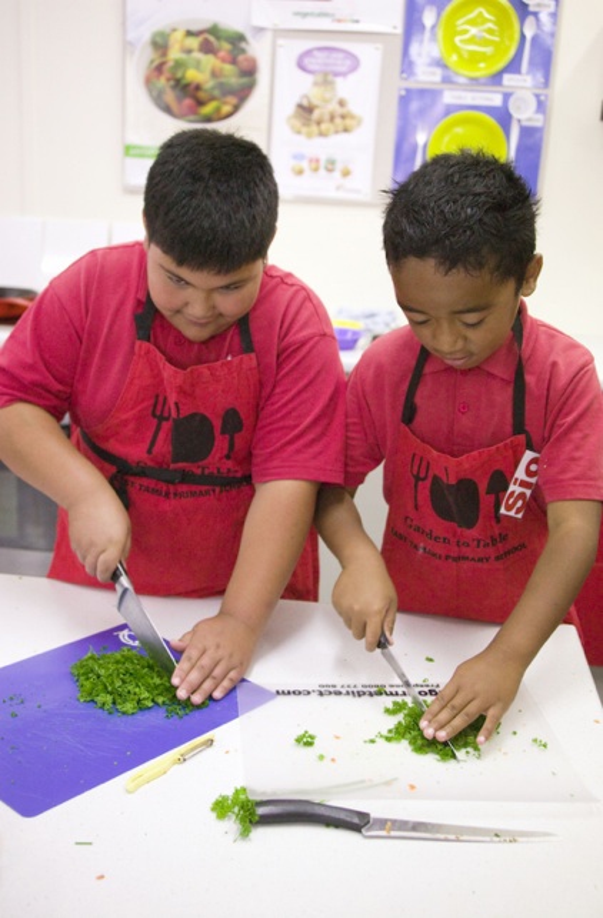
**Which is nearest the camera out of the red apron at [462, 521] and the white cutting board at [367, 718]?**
The white cutting board

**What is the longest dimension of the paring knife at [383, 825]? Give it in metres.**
0.241 metres

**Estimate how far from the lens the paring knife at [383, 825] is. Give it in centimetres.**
106.9 centimetres

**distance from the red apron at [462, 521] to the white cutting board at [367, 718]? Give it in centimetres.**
29.4 centimetres

